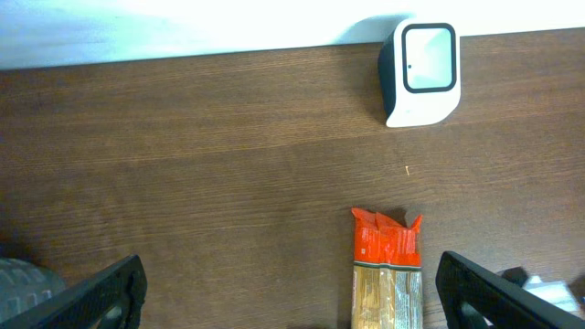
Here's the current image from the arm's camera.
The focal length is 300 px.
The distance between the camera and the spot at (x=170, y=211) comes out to 38.0 cm.
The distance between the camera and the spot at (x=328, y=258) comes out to 38.5 cm.
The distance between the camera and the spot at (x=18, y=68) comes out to 40.3 cm.
